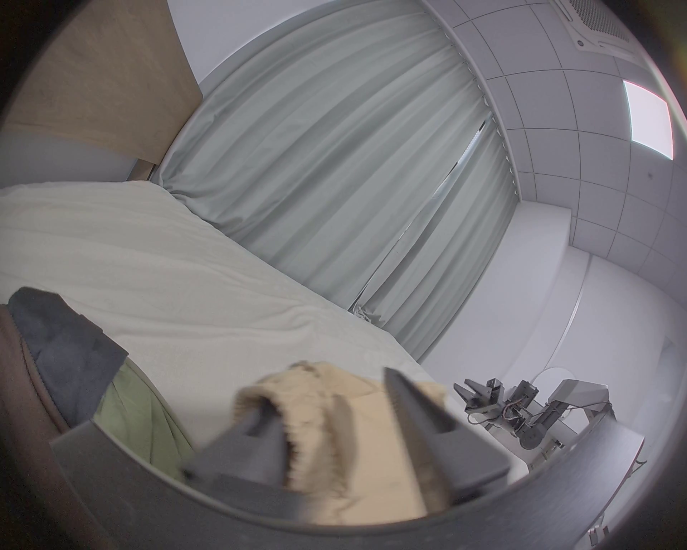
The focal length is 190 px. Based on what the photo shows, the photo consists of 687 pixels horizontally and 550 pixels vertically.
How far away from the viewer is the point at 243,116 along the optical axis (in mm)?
659

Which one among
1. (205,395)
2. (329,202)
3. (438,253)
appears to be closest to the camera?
(205,395)

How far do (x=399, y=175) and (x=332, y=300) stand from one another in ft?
3.169

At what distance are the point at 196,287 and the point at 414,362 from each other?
4.493 feet

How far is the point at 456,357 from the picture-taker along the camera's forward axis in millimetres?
1799

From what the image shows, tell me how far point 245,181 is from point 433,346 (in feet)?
7.741

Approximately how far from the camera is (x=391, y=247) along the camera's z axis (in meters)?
1.288

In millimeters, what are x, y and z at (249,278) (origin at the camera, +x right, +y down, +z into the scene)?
(-330, 11, 610)

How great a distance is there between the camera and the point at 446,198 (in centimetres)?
134.4

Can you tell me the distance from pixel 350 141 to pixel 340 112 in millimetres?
179

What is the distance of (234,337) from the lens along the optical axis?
0.308 metres

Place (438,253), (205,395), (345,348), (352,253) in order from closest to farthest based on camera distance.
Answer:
(205,395) → (345,348) → (352,253) → (438,253)

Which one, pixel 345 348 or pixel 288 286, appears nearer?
pixel 345 348

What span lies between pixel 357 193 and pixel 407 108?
706 millimetres

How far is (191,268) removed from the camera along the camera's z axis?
37.8cm

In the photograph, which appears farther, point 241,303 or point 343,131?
point 343,131

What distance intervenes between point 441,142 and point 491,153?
2.855ft

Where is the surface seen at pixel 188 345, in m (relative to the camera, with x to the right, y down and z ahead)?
(-0.228, 0.103, 0.212)

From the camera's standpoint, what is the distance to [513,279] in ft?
5.579

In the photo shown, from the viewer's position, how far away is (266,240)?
0.951 metres

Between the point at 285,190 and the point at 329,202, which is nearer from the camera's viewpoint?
the point at 285,190

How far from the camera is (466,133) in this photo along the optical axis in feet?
3.936

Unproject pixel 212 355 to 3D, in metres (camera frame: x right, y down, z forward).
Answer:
(-0.201, 0.123, 0.234)
